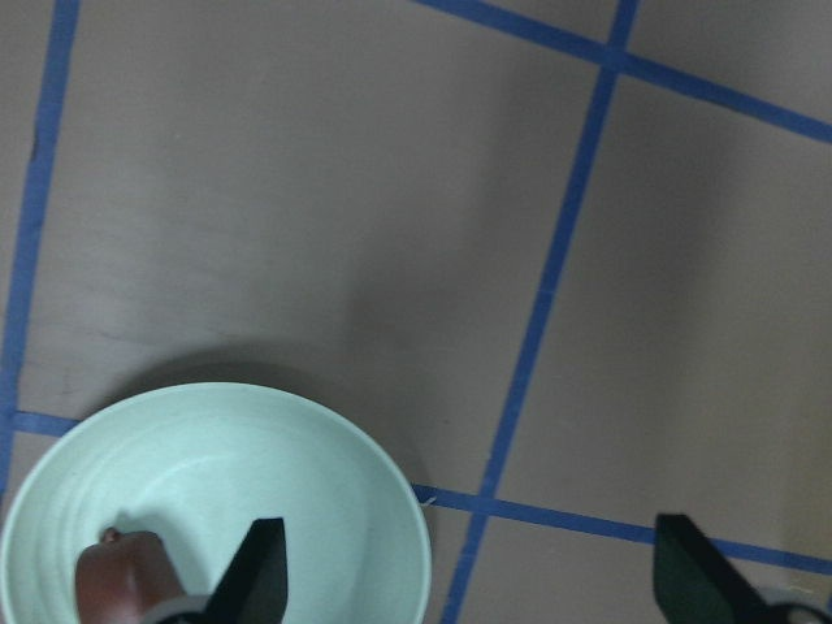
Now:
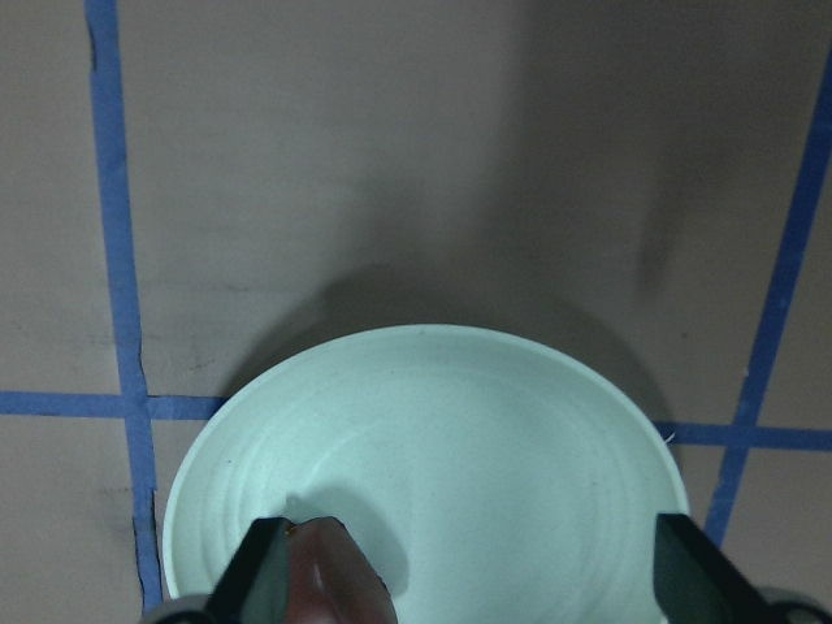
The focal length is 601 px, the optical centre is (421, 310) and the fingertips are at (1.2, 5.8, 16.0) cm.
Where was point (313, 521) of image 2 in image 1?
[136, 533]
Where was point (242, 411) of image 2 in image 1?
[92, 433]
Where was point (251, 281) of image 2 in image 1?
[123, 332]
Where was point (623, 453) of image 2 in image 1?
[391, 506]
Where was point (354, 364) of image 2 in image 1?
[191, 408]
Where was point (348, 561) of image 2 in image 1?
[158, 570]
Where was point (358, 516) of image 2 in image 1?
[176, 536]
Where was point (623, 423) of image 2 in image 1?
[391, 482]
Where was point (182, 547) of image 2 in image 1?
[19, 543]
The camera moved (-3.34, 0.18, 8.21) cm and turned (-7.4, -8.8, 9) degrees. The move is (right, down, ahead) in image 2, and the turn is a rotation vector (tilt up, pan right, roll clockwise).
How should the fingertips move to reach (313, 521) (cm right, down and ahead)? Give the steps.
Same point in image 1: (136, 533)
Lens distortion: small
Corrected for the turn = (136, 533) rotated by (7.4, 8.8, -9) degrees = (279, 470)
Parallax in y = 470 − 521 = -51 px
Pixels from centre = 470 − 310 = 160 px
Depth = (focal length × move down − pixels from centre × move ahead) / parallax = (601 × 0.18 − 160 × 8.21) / (-51) = (108.18 − 1313.6) / (-51) = -1205.42 / (-51) = 23.6 cm
Right of the camera = (x − centre x) × depth / focal length = (313 − 421) × 23.6 / 601 = -4.2 cm
Down from the camera = (y − centre y) × depth / focal length = (521 − 310) × 23.6 / 601 = 8.3 cm
From the fingertips = (right, down, depth) − fingertips = (-4.2, 8.3, 23.6) − (1.2, 5.8, 16.0) = (-5.4, 2.5, 7.6) cm
Between the fingers? no
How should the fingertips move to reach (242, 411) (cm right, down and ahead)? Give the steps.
Same point in image 1: (92, 433)
Lens distortion: small
Corrected for the turn = (92, 433) rotated by (7.4, 8.8, -9) degrees = (224, 387)
Parallax in y = 387 − 411 = -24 px
Pixels from centre = 387 − 310 = 77 px
Depth = (focal length × move down − pixels from centre × move ahead) / parallax = (601 × 0.18 − 77 × 8.21) / (-24) = (108.18 − 632.17) / (-24) = -523.99 / (-24) = 21.8 cm
Right of the camera = (x − centre x) × depth / focal length = (242 − 421) × 21.8 / 601 = -6.5 cm
Down from the camera = (y − centre y) × depth / focal length = (411 − 310) × 21.8 / 601 = 3.7 cm
From the fingertips = (right, down, depth) − fingertips = (-6.5, 3.7, 21.8) − (1.2, 5.8, 16.0) = (-7.7, -2.1, 5.8) cm
Between the fingers? no
